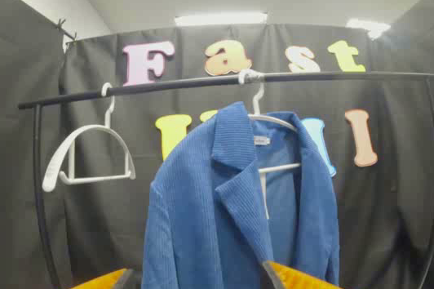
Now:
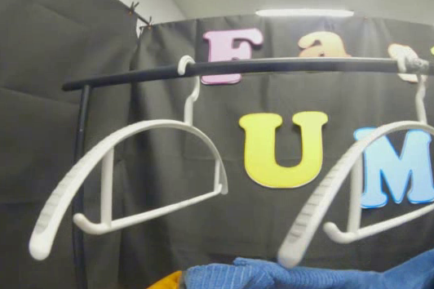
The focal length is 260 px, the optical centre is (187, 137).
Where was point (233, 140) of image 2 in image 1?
[151, 139]
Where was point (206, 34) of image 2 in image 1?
[125, 48]
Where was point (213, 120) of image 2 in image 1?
[133, 123]
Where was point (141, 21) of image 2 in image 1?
[67, 37]
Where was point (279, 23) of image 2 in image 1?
[190, 33]
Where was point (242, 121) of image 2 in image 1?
[158, 122]
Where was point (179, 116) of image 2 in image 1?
[101, 121]
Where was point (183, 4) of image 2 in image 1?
[108, 17]
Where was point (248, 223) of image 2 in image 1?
hidden
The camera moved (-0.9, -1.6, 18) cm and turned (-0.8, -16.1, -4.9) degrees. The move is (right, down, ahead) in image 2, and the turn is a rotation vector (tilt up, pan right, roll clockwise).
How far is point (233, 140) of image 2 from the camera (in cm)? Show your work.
Match in image 1: (151, 139)
Lens distortion: small
Corrected for the turn = (151, 139) rotated by (0.8, 16.1, 4.9) degrees = (225, 135)
Disparity in x = 225 − 233 = -8 px, too small to triangulate
Depth ≈ 93.2 cm
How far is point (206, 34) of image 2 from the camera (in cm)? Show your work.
Match in image 1: (125, 48)
Lens distortion: too large to triangulate
Depth ≈ 116.6 cm
